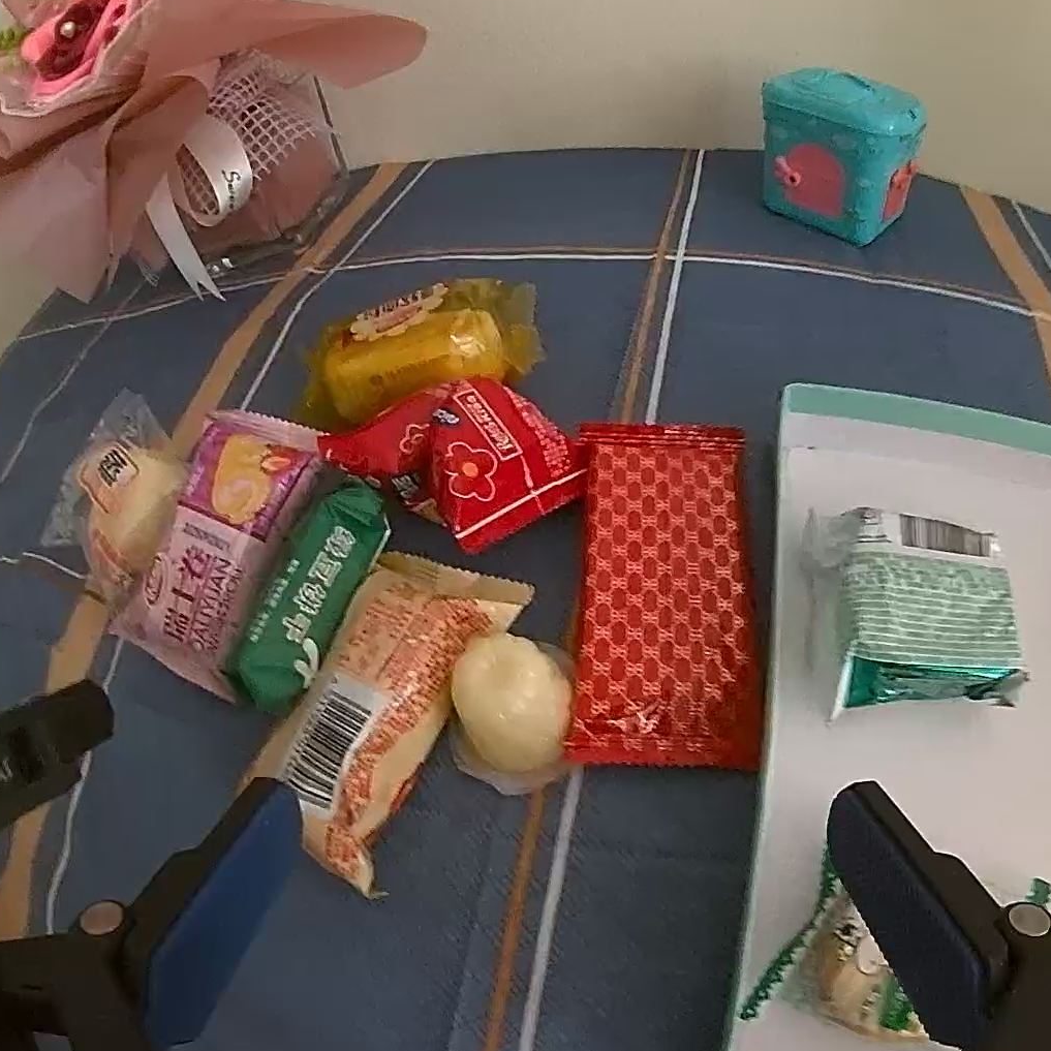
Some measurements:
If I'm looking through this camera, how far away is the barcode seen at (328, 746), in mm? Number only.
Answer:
160
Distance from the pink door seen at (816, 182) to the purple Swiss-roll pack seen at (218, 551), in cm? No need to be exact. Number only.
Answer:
34
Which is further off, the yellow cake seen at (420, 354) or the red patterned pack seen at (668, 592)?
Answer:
yellow cake
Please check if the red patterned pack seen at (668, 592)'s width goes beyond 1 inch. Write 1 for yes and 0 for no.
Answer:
1
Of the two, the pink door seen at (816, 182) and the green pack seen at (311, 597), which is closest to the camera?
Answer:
green pack
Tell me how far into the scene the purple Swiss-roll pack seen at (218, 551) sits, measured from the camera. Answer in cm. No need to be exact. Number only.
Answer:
19
